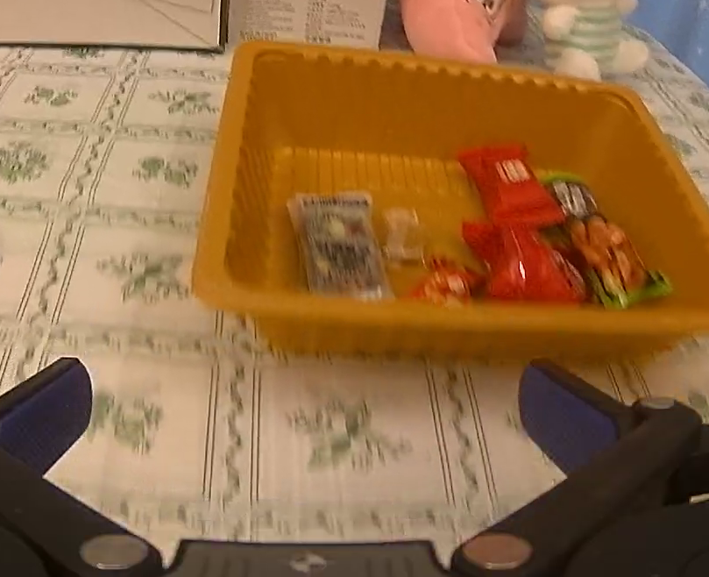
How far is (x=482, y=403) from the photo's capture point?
1.011 feet

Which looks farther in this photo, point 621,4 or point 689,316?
point 621,4

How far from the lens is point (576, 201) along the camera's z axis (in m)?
0.397

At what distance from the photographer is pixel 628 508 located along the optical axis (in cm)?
7.5

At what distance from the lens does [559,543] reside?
6.6cm

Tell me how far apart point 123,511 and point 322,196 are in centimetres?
22.2

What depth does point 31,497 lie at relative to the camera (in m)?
0.069

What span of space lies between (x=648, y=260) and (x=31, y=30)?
499 millimetres

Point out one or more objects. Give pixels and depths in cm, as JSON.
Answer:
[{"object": "yellow plastic tray", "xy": [272, 299], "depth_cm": 25.1}, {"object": "grey sachet", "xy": [335, 244], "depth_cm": 33.6}]

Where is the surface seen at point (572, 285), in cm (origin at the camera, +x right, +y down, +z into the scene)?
(11.7, 0.0, 33.8)

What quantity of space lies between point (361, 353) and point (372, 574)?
254 millimetres

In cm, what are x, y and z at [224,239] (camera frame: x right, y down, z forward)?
(-5.4, -2.0, 26.8)

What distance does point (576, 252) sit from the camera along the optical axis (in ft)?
1.212

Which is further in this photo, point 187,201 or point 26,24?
point 26,24

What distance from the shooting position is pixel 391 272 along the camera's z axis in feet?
1.166

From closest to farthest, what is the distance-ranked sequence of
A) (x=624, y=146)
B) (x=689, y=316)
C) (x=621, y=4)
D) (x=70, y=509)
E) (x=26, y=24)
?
1. (x=70, y=509)
2. (x=689, y=316)
3. (x=624, y=146)
4. (x=26, y=24)
5. (x=621, y=4)

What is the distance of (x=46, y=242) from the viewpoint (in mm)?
334

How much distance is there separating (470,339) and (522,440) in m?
0.056
